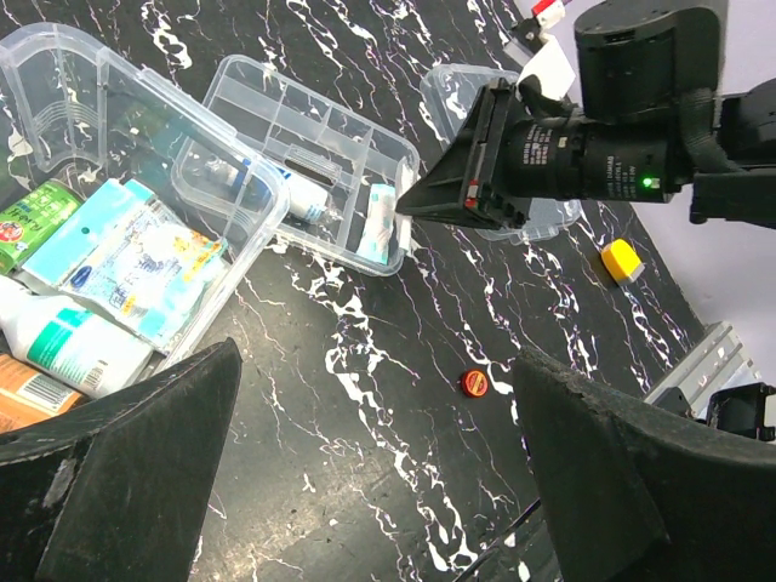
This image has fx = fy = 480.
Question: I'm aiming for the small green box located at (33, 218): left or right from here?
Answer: left

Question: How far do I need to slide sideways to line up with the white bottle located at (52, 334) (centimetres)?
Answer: left 18.9

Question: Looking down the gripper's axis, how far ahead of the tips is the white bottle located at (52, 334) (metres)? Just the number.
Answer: 0.075

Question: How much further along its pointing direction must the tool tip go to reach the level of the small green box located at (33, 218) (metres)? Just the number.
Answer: 0.150

